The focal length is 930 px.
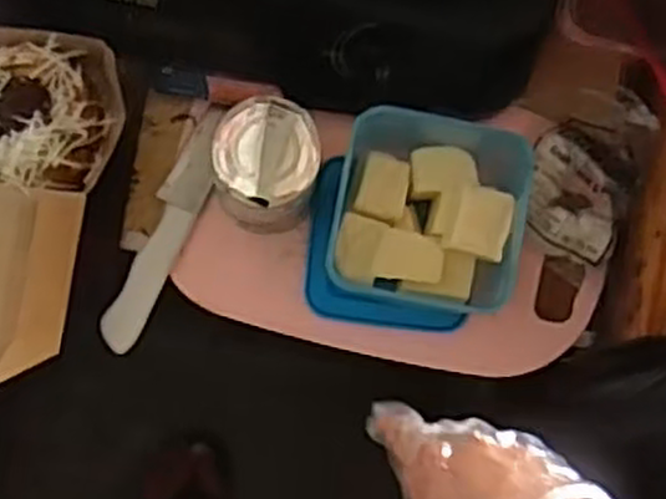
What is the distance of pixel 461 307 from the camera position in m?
0.695

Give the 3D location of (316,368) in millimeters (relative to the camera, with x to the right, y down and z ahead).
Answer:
(-25, 183, 1421)

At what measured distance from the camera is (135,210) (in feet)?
2.374

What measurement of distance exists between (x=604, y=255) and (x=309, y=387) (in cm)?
77.5

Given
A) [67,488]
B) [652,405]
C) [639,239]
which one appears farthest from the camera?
[67,488]

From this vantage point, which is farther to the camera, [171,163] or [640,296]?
[171,163]

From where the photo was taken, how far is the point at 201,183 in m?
0.707

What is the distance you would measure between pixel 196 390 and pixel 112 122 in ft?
2.668

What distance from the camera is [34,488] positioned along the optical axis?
1380 millimetres

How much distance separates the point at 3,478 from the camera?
53.42 inches

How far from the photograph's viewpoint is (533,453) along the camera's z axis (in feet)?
1.472

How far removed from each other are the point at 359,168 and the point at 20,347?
26.6 centimetres

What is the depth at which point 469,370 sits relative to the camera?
0.710 meters

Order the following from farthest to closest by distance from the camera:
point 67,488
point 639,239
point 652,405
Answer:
point 67,488 → point 639,239 → point 652,405

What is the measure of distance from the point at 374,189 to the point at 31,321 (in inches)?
10.05

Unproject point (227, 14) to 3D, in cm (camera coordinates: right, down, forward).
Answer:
(-8.0, -17.8, 71.7)

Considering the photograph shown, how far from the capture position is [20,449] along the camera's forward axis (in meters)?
1.368

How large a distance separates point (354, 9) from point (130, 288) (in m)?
0.274

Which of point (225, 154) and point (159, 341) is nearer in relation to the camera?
point (225, 154)

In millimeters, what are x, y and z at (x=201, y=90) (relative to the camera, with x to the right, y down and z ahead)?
(-102, -123, 729)

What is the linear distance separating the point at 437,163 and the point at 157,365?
843 mm

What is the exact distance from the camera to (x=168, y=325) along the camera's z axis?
140.9cm

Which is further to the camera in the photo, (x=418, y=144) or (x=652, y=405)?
(x=418, y=144)
